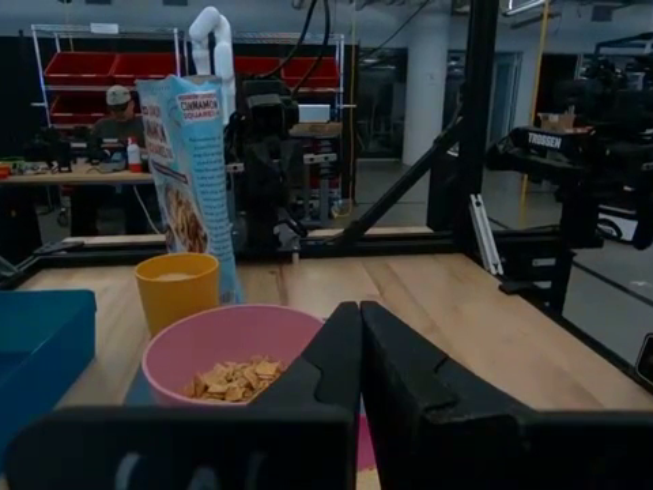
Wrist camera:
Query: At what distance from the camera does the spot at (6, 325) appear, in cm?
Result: Looking through the camera, the spot at (6, 325) is about 46.0 centimetres away.
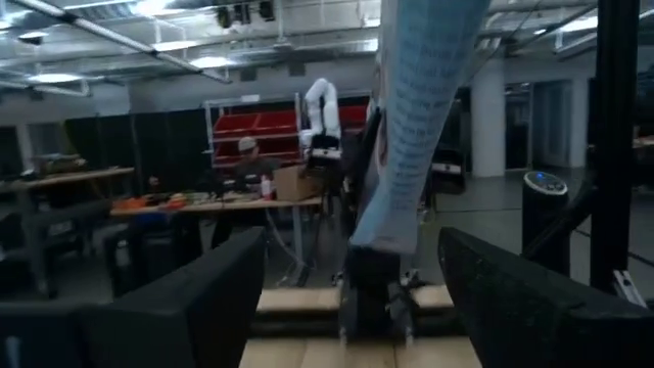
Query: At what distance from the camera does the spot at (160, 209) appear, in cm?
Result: Looking through the camera, the spot at (160, 209) is about 280.8 centimetres away.
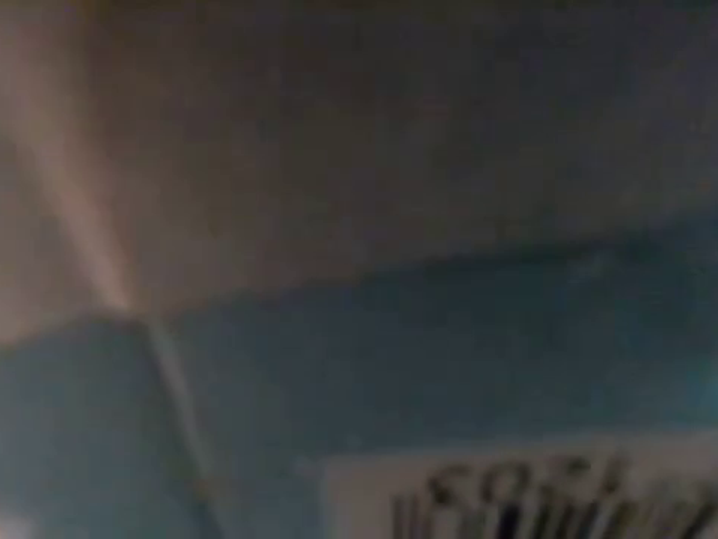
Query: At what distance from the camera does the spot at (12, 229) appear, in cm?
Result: Looking through the camera, the spot at (12, 229) is about 4.9 centimetres away.
